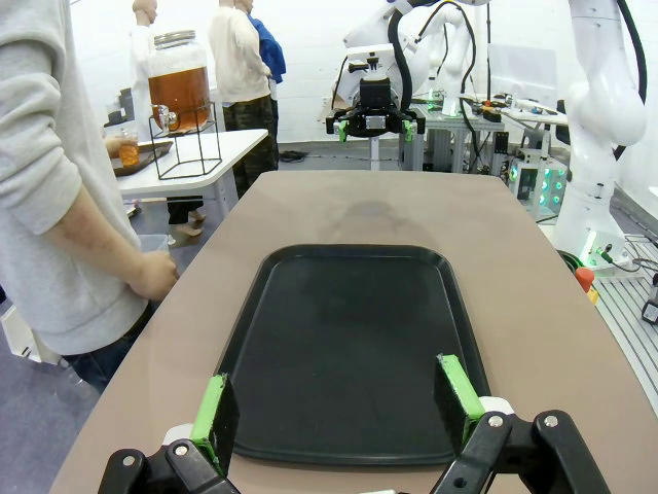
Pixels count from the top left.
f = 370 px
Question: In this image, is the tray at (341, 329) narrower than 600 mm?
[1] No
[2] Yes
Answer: 2

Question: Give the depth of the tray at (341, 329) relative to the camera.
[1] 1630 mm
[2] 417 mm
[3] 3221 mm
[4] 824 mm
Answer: 2

